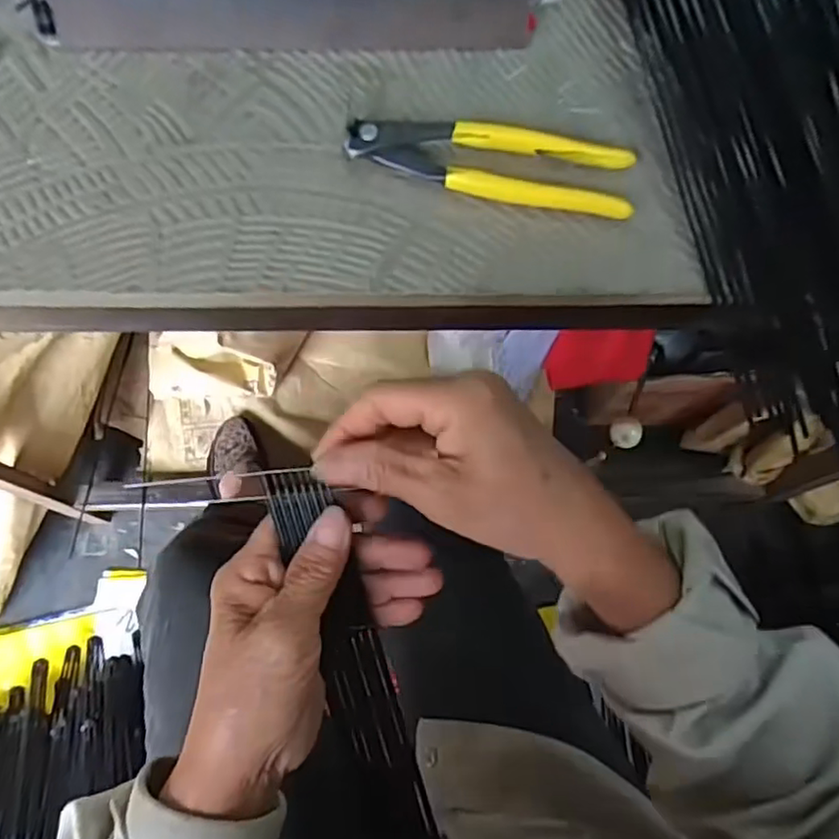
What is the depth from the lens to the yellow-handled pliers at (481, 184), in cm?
35.8
